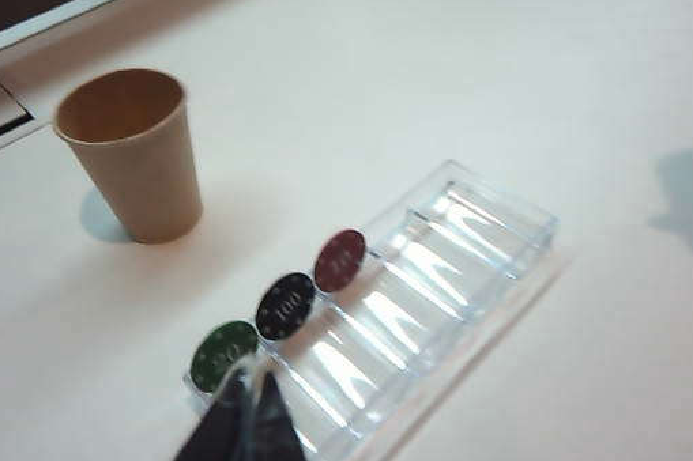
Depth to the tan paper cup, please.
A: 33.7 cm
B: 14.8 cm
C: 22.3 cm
A
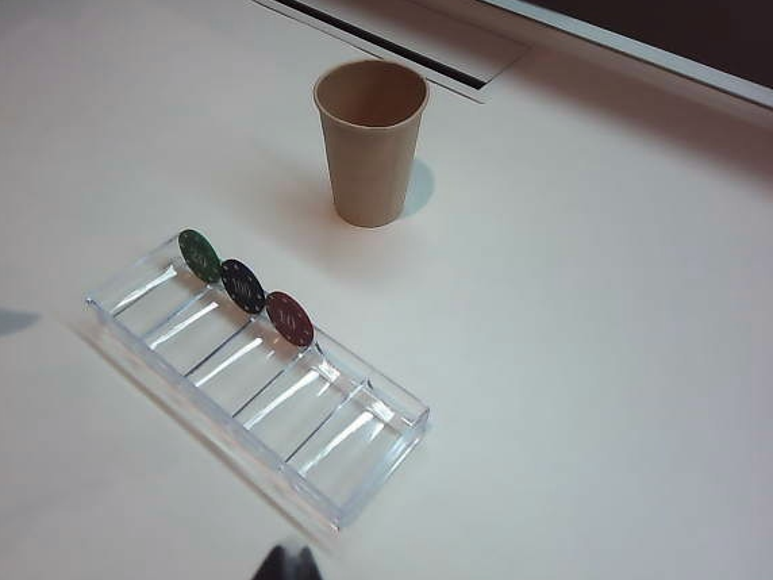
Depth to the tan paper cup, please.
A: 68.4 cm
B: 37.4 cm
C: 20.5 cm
B
